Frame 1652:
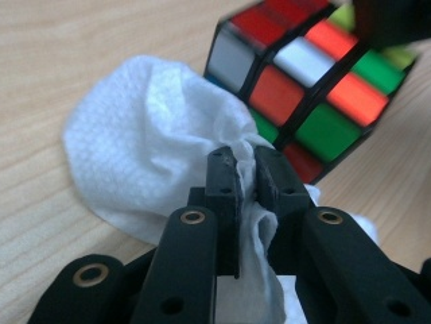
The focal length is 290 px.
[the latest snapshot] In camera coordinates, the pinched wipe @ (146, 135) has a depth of 3.9 in.
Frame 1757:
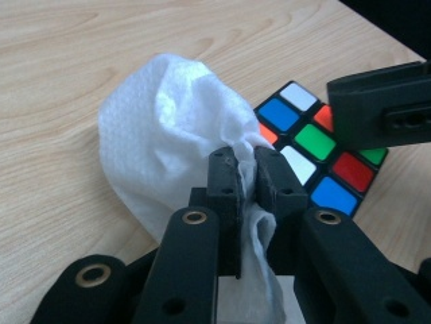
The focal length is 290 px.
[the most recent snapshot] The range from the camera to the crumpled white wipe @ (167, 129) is 3.8 in.
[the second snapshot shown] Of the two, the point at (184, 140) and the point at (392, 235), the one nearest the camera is the point at (184, 140).
